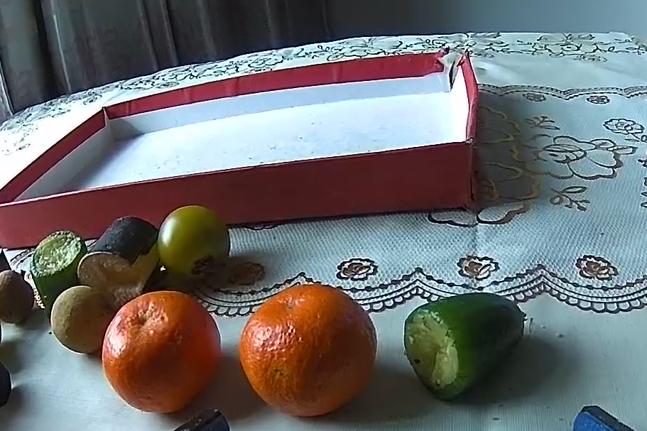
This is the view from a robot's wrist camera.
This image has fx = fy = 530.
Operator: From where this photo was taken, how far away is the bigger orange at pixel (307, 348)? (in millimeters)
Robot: About 150 mm from the camera.
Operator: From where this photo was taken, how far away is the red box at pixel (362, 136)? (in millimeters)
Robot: About 346 mm from the camera.
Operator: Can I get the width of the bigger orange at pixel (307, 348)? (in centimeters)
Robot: 4 cm wide.
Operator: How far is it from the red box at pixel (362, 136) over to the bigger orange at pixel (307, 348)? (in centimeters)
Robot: ~23 cm
